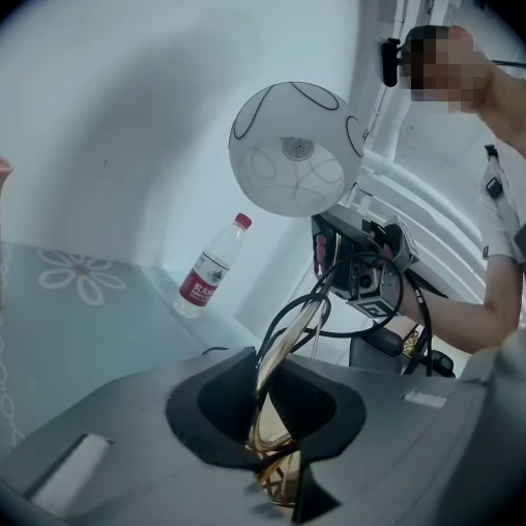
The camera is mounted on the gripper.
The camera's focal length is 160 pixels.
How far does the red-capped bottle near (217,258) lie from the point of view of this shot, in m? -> 0.274 m.
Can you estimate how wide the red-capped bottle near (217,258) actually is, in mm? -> 58 mm.
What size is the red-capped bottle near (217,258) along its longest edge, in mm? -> 225 mm.
